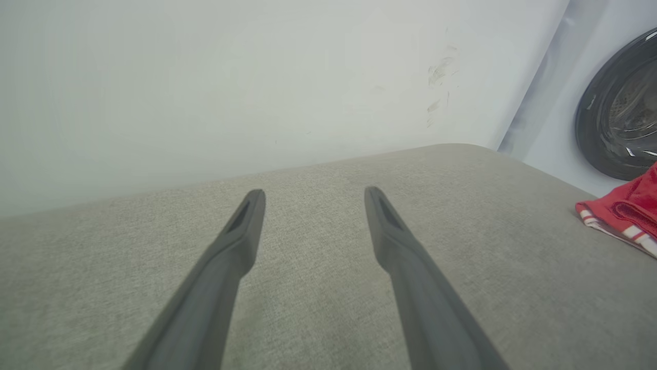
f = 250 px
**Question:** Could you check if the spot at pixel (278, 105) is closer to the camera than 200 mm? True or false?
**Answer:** False.

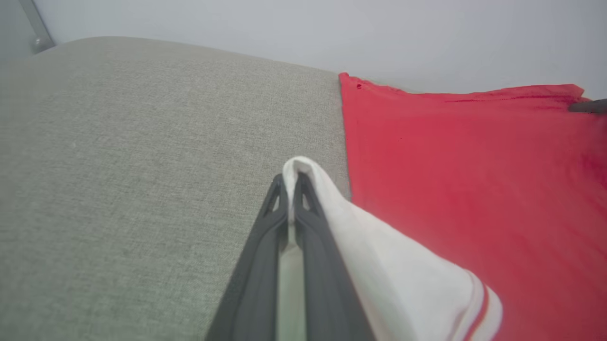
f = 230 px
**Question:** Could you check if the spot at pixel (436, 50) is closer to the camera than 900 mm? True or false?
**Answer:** True.

